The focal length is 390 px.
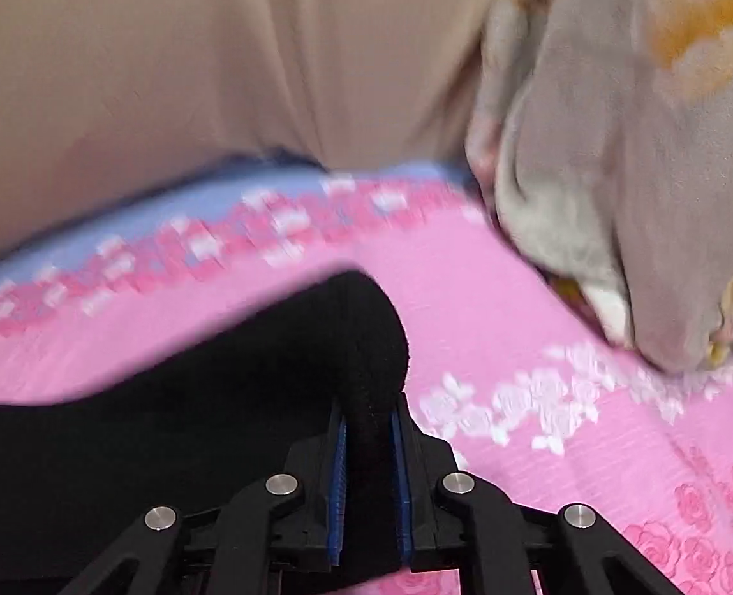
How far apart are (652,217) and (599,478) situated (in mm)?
209

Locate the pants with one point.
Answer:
(362, 329)

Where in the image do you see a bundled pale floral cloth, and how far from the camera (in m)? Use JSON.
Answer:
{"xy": [655, 137], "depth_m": 0.227}

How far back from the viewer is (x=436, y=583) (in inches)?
5.67

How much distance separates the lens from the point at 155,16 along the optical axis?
0.275 meters

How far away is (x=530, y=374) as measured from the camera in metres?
0.241

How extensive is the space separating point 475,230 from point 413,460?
0.314 metres

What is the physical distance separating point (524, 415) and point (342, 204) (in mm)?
279

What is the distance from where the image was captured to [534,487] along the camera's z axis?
17.8 cm

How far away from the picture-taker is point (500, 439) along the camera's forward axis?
0.206m

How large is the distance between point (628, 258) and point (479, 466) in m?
0.224

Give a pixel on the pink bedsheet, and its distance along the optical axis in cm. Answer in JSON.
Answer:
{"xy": [561, 342], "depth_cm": 26.2}

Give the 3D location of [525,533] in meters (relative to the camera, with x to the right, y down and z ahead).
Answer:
(0.032, 0.048, 0.065)

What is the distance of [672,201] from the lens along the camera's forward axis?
0.755ft

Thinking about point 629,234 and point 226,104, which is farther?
point 226,104

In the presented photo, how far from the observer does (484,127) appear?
37.0cm

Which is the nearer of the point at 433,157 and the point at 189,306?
the point at 189,306

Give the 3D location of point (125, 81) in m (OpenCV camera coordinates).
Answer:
(-0.253, -0.229, 0.312)

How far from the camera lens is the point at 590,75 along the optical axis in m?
0.254

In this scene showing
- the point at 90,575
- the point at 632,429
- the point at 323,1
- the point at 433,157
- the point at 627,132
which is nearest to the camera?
the point at 90,575
